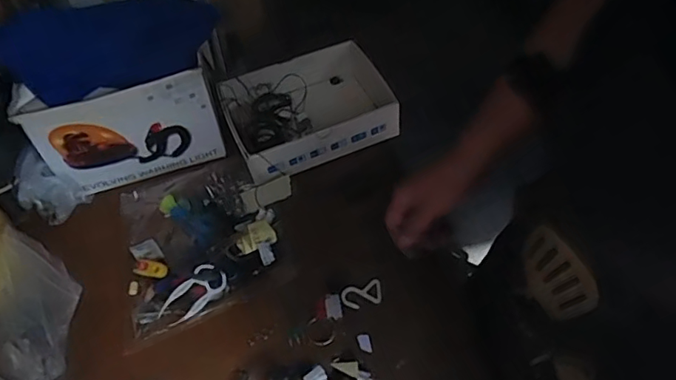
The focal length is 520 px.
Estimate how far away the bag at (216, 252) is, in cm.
59.2
